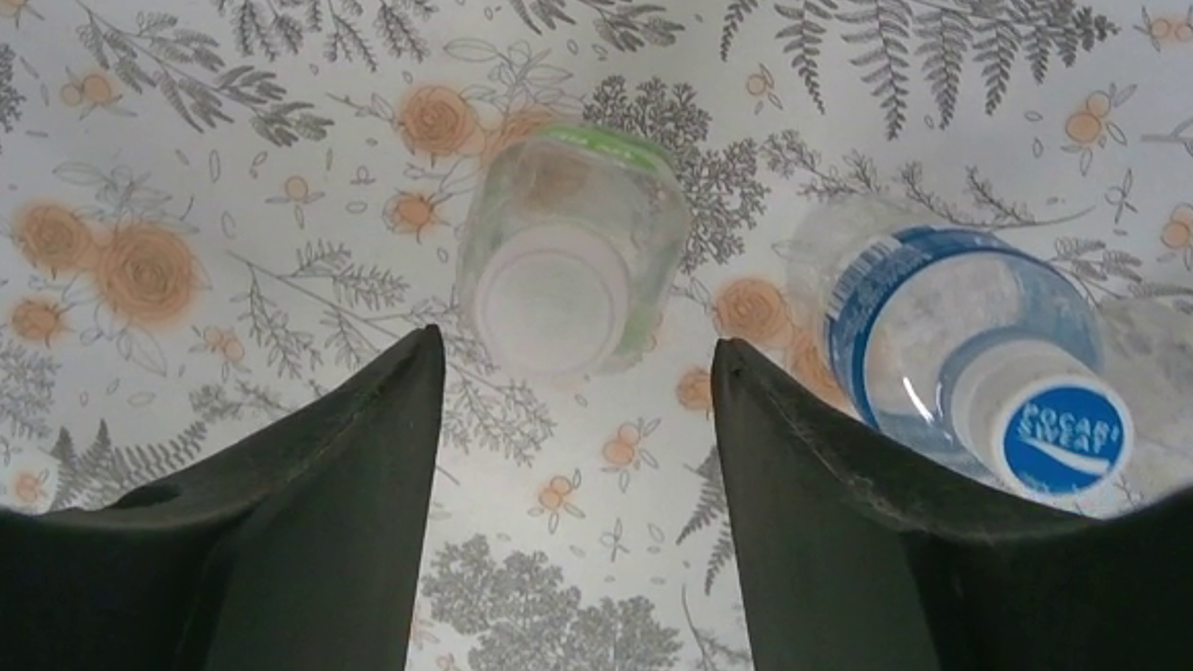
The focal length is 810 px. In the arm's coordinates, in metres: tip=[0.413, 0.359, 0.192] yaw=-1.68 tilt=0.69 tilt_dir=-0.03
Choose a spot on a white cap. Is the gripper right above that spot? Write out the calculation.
White cap: pixel (541, 306)
Where the gripper would land: (587, 310)
Offset right in the image ≈ -0.010 m
Offset up in the image ≈ 0.001 m
Image right, in the arm's axes = (cos(yaw), sin(yaw)) = (cos(-1.68), sin(-1.68)) = (-0.109, -0.994)
Image up, in the arm's axes = (-sin(yaw), cos(yaw)) = (0.994, -0.109)
Move = offset right × image right + offset up × image up = -0.010 × (-0.109, -0.994) + 0.001 × (0.994, -0.109) = (0.002, 0.010) m
New position = tip + move = (0.413, 0.359) + (0.002, 0.010) = (0.415, 0.369) m
Distance to move = √(0.002² + 0.010²) = 0.010 m
Lined up (within 0.02 m)? 0.010 < 0.02, so yes
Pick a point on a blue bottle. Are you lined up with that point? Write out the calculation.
Blue bottle: pixel (972, 351)
Where the gripper would land: (587, 310)
Offset right in the image ≈ 0.091 m
Offset up in the image ≈ -0.013 m
Image right, in the arm's axes = (cos(yaw), sin(yaw)) = (cos(-1.68), sin(-1.68)) = (-0.109, -0.994)
Image up, in the arm's axes = (-sin(yaw), cos(yaw)) = (0.994, -0.109)
Move = offset right × image right + offset up × image up = 0.091 × (-0.109, -0.994) + (-0.013) × (0.994, -0.109) = (-0.023, -0.089) m
New position = tip + move = (0.413, 0.359) + (-0.023, -0.089) = (0.390, 0.270) m
Distance to move = √((-0.023)² + (-0.089)²) = 0.092 m
Lined up (within 0.02 m)? 0.092 ≥ 0.02, so no
